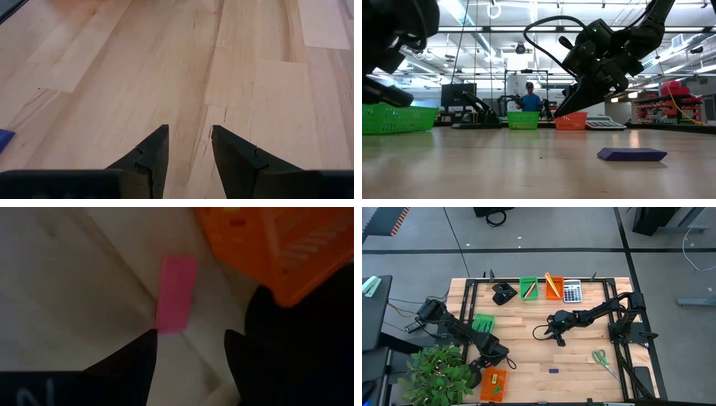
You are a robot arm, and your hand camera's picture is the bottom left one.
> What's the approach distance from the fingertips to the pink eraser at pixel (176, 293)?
0.015 metres.
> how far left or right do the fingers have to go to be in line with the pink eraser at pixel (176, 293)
Left by 0.011 metres.
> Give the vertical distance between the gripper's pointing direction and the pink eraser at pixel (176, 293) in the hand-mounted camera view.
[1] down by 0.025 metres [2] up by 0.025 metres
[2] up by 0.025 metres
